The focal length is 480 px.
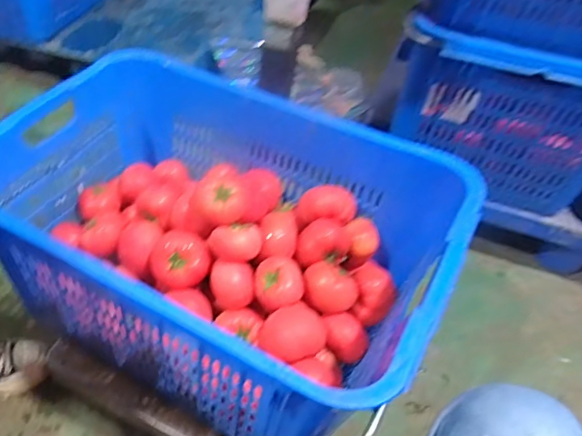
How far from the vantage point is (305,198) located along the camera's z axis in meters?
0.81

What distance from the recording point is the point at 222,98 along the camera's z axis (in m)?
0.85

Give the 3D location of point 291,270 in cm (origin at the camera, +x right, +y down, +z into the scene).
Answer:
(-0.5, 7.8, 69.7)

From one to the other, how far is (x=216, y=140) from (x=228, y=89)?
0.10 metres

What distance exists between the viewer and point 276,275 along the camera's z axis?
679mm

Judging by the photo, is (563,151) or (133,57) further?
(563,151)

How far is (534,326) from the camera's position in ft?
3.53

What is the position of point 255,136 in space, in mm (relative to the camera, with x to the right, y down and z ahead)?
(-69, -134, 866)

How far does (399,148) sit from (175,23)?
125.0 centimetres

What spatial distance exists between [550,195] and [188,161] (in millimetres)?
721

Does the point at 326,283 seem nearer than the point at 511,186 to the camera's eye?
Yes

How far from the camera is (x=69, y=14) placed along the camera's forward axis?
1645 mm

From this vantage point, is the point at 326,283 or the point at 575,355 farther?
the point at 575,355

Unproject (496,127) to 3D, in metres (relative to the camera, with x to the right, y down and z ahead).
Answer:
(0.366, -0.156, 1.045)

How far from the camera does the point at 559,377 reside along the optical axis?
101.0 centimetres

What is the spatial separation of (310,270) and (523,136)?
21.37 inches

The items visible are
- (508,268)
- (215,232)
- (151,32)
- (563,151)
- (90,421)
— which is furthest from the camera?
(151,32)

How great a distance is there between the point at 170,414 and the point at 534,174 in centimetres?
83.7

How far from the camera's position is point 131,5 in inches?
71.61

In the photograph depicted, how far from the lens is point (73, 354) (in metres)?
0.76

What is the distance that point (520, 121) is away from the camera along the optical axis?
40.40 inches

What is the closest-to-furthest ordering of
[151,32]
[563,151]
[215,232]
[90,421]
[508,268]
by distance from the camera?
1. [215,232]
2. [90,421]
3. [563,151]
4. [508,268]
5. [151,32]

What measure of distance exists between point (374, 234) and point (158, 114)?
0.46 meters
